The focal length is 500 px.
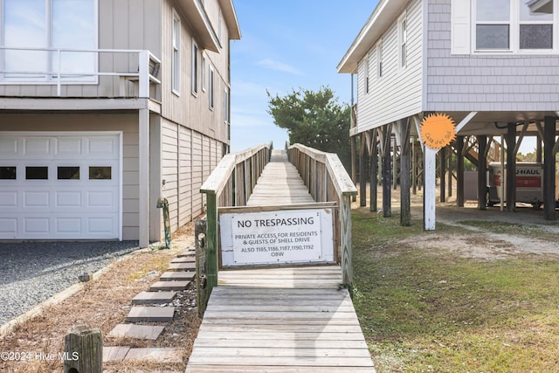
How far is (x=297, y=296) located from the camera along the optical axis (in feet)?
16.3

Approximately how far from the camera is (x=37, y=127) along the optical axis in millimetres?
10984

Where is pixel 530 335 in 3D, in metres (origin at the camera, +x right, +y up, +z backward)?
(2.46, -1.46, -4.87)

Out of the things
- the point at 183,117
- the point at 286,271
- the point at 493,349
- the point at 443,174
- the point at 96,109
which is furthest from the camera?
the point at 443,174

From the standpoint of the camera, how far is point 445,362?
4461 millimetres

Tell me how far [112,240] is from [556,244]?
918cm

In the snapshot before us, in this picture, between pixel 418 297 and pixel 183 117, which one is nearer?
pixel 418 297

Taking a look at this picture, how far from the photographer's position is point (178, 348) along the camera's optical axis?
14.8 feet

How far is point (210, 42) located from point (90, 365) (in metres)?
14.7

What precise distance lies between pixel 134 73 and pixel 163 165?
85.7 inches

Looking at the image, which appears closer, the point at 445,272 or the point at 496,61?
the point at 445,272

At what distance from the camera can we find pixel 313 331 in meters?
4.21

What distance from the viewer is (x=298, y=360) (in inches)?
147

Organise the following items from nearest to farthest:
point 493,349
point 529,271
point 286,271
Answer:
point 493,349
point 286,271
point 529,271

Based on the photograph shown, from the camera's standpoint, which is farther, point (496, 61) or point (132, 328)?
point (496, 61)

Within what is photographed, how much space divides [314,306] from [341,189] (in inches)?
48.1

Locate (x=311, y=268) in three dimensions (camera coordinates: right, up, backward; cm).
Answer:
(38, -98, -593)

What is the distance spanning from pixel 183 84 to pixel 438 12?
6727 mm

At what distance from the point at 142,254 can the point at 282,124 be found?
31.5 metres

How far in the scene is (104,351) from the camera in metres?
4.43

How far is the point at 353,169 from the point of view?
23.0 metres

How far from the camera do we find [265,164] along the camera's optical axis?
68.8ft

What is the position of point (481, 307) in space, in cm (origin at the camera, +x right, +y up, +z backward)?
(237, -141, -582)
